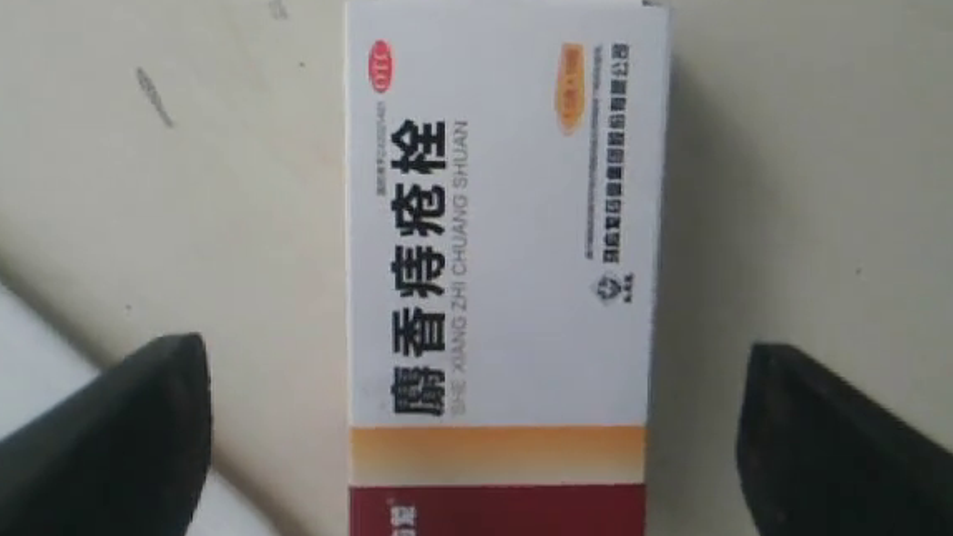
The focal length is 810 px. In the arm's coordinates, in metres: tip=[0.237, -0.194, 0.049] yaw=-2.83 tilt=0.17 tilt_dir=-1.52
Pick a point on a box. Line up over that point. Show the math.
Box: pixel (505, 113)
Going straight down, the gripper lands at: (479, 319)
Offset right in the picture ≈ 0.005 m
Offset up in the picture ≈ 0.038 m
Picture right, in the arm's axes = (cos(yaw), sin(yaw)) = (cos(-2.83), sin(-2.83)) = (-0.952, -0.307)
Picture up, in the arm's axes = (-sin(yaw), cos(yaw)) = (0.307, -0.952)
Move = offset right × picture right + offset up × picture up = 0.005 × (-0.952, -0.307) + 0.038 × (0.307, -0.952) = (0.007, -0.038) m
New position = tip + move = (0.237, -0.194) + (0.007, -0.038) = (0.244, -0.232) m
Length of the move = √(0.007² + (-0.038)²) = 0.039 m
Already lined up (within 0.02 m)? 0.039 ≥ 0.02, so no
